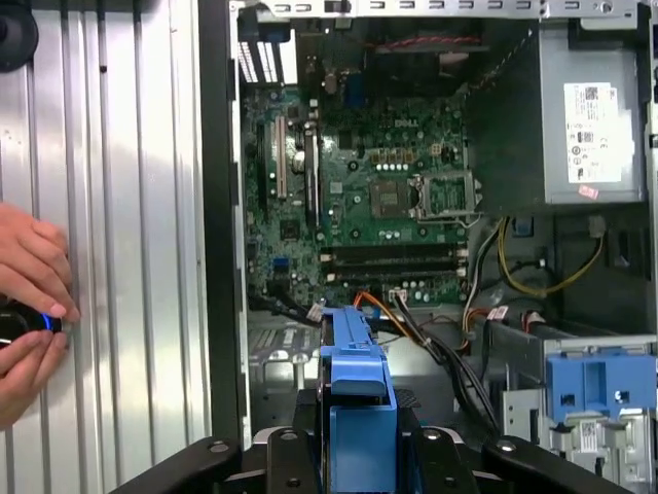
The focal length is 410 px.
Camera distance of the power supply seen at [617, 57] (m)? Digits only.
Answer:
0.317
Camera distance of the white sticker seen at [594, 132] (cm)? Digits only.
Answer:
31.6
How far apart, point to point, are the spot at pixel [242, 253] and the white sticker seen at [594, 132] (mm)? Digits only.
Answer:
288
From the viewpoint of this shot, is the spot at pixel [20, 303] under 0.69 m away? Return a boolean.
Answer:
true
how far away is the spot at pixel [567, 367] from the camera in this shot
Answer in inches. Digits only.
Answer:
11.9
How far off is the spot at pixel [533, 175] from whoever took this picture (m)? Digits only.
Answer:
0.331
